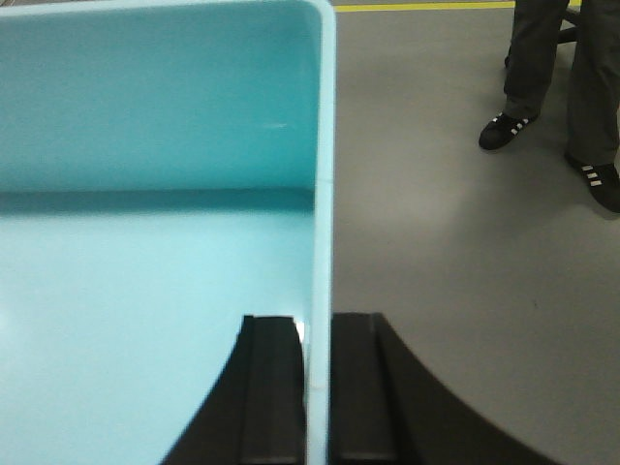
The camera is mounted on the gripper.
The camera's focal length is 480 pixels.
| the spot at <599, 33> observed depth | 126.3 cm |
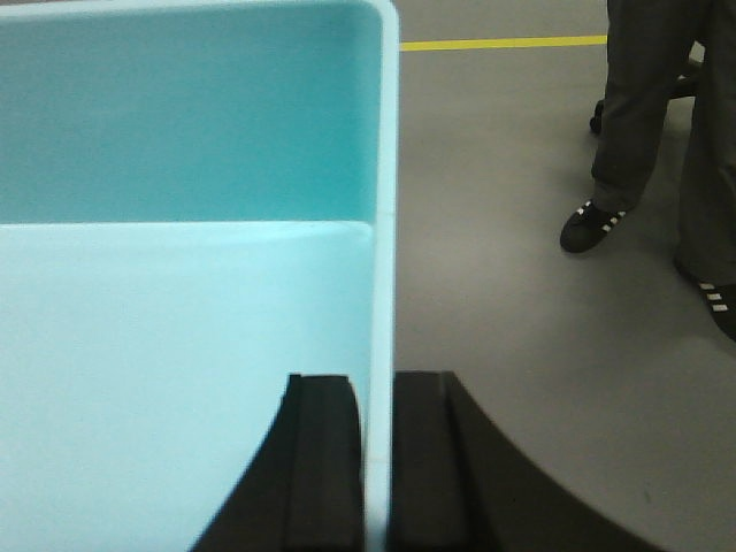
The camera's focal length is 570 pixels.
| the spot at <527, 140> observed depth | 173.4 cm |
